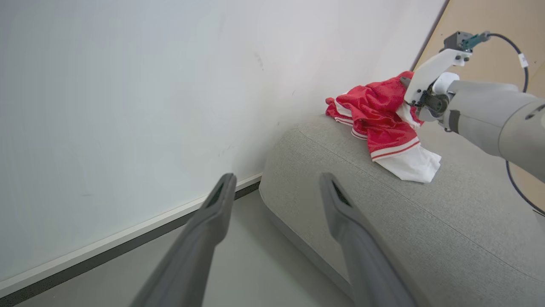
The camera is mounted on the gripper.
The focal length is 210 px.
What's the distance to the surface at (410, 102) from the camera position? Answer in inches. Approximately 16.3 inches.
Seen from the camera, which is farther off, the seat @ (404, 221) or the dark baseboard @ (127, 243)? The dark baseboard.
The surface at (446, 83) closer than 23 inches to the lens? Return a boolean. True
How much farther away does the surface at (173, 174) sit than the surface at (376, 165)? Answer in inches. Approximately 2.6 inches.
